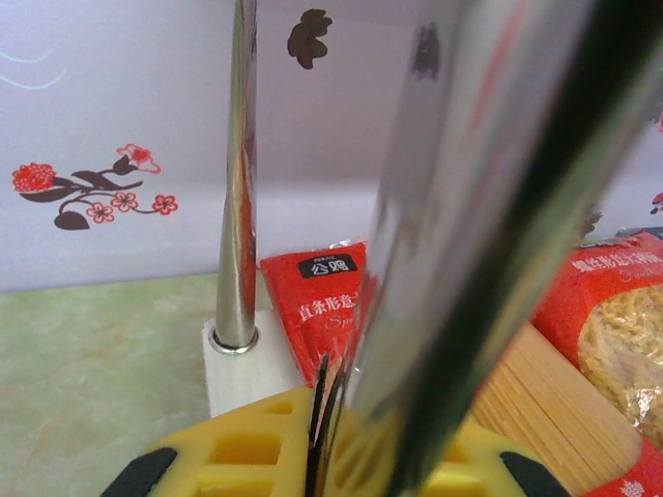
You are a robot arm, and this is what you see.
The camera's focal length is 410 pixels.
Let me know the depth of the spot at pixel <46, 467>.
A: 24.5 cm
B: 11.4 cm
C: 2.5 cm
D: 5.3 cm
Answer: A
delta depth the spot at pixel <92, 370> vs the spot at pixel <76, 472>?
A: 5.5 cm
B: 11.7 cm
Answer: A
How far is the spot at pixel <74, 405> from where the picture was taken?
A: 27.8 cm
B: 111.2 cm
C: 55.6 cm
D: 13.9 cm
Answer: A
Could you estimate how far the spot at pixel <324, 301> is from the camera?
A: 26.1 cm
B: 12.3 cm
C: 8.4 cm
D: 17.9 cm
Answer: A
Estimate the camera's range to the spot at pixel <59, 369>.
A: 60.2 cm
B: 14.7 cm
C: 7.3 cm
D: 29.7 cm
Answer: D
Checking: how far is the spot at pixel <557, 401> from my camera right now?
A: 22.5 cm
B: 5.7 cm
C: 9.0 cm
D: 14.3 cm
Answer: A
